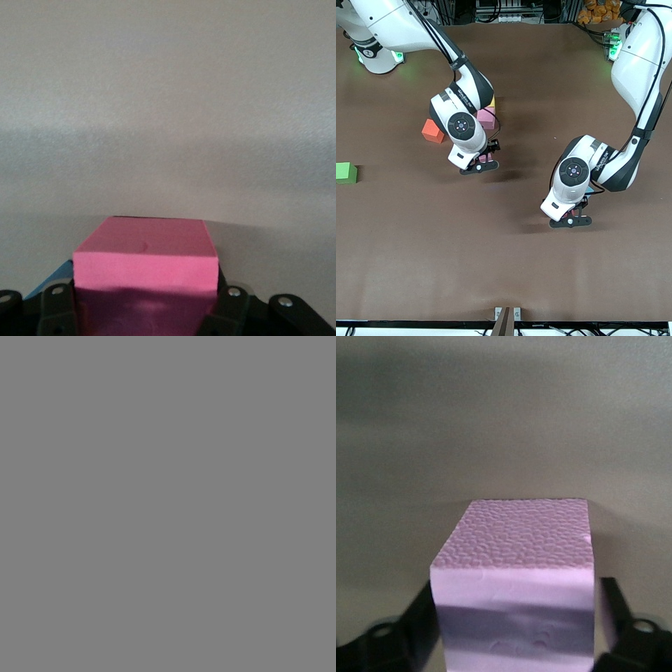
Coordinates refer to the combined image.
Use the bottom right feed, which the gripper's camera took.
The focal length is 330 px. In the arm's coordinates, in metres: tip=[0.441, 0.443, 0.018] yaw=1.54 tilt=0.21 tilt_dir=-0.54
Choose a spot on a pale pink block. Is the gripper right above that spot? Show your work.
Pale pink block: at (517, 590)
Where the gripper would land: (522, 588)
Offset right in the image: about 0.005 m
Offset up in the image: about 0.029 m
Image right, in the arm's axes = (cos(yaw), sin(yaw)) = (cos(1.54), sin(1.54)) = (0.031, 1.000)
Image up, in the arm's axes = (-sin(yaw), cos(yaw)) = (-1.000, 0.031)
Move = offset right * image right + offset up * image up = 0.005 * (0.031, 1.000) + 0.029 * (-1.000, 0.031) = (-0.029, 0.006) m
Target = tip + move = (0.441, 0.443) + (-0.029, 0.006) = (0.412, 0.449) m
Length of the move = sqrt((-0.029)^2 + 0.006^2) = 0.030 m
Lined up (within 0.02 m)? 0.030 >= 0.02, so no
